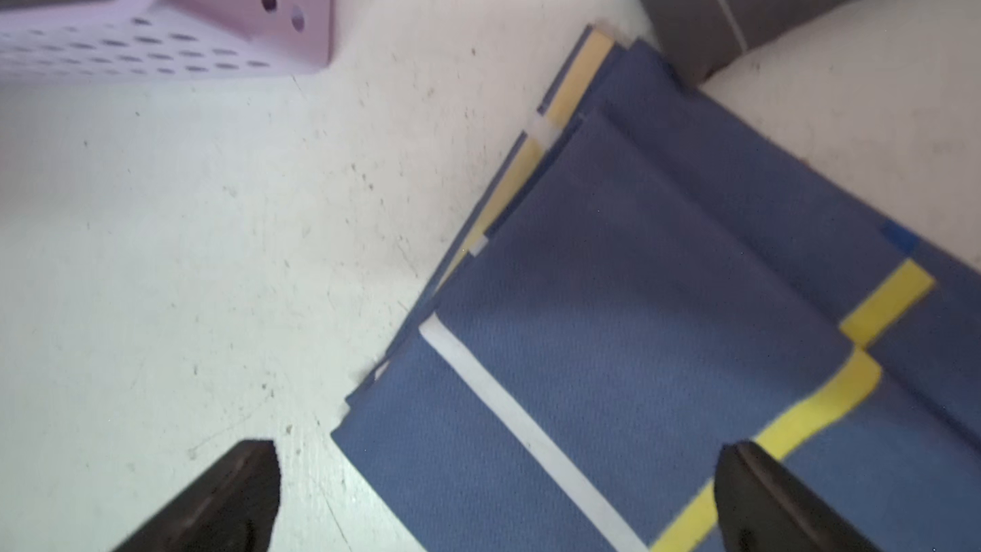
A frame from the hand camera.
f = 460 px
Distance, please: fingertips to the basket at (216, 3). (Unit: inches)
Answer: 5.5 in
